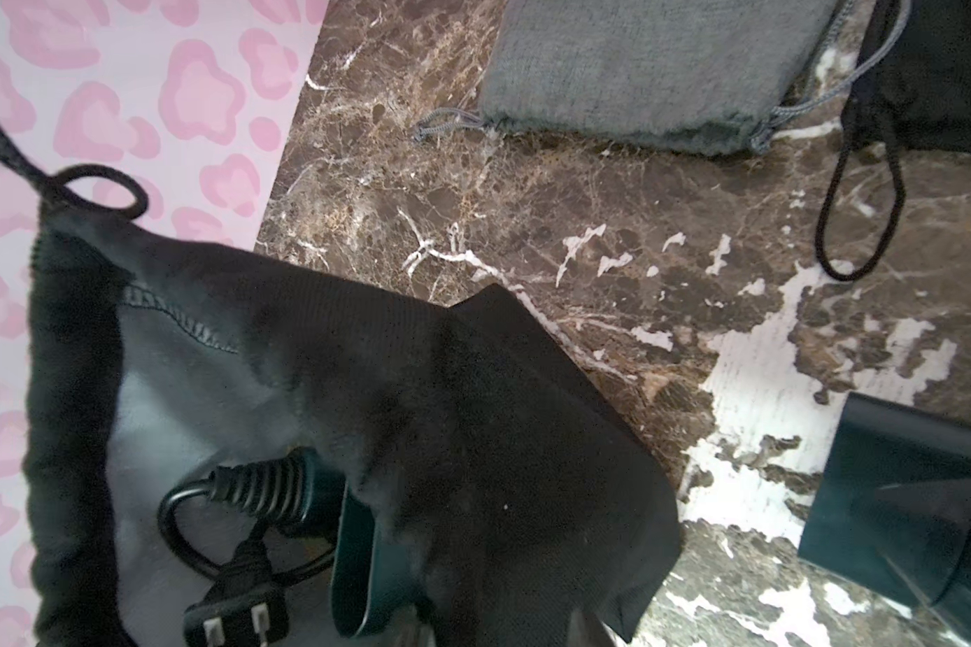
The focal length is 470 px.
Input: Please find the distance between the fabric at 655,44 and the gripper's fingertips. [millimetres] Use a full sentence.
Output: The fabric at 655,44 sits 299 millimeters from the gripper's fingertips.
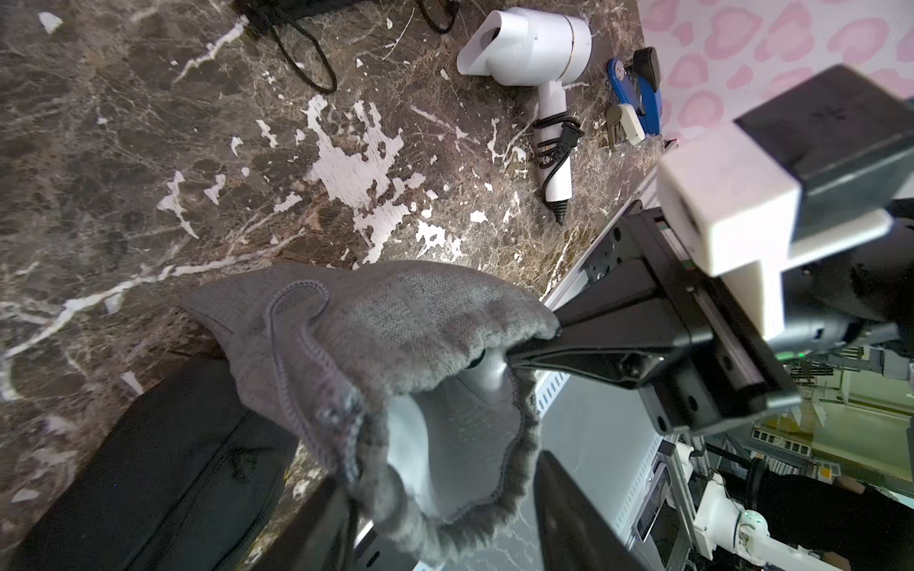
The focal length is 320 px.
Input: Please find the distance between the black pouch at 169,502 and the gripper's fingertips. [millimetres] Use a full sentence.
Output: The black pouch at 169,502 sits 163 millimeters from the gripper's fingertips.
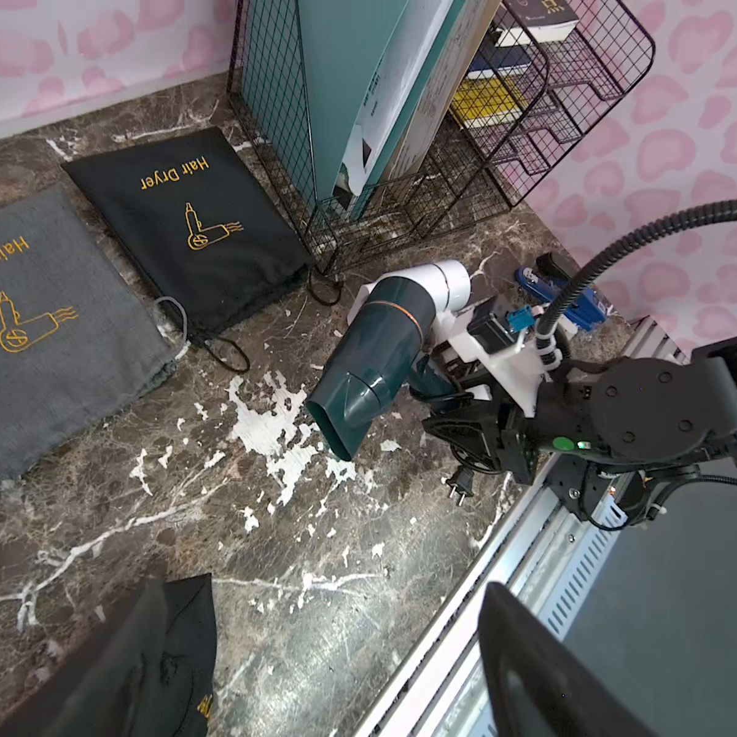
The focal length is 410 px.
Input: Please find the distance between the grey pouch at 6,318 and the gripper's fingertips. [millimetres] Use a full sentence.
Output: The grey pouch at 6,318 sits 449 millimeters from the gripper's fingertips.
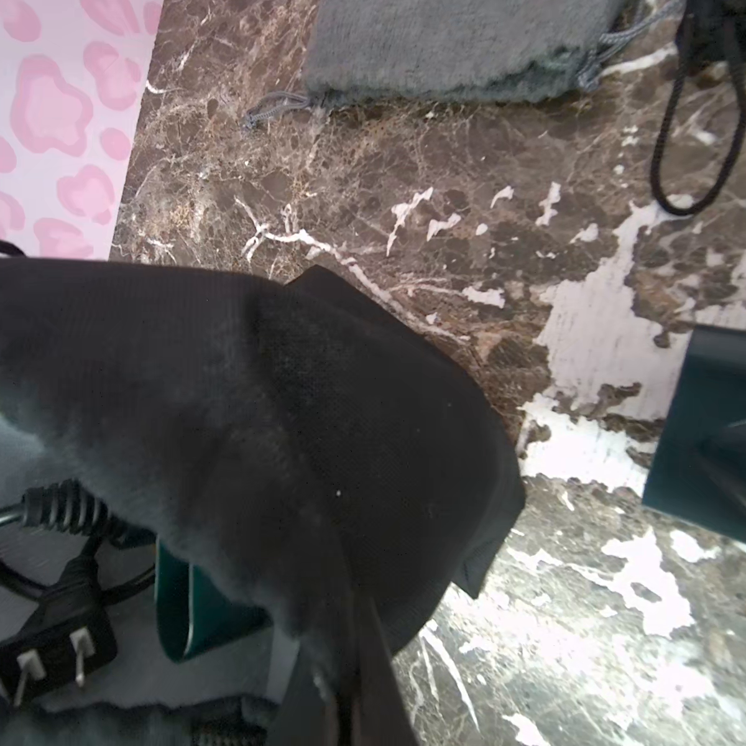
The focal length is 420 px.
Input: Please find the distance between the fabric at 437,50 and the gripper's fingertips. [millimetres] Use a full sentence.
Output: The fabric at 437,50 sits 268 millimeters from the gripper's fingertips.
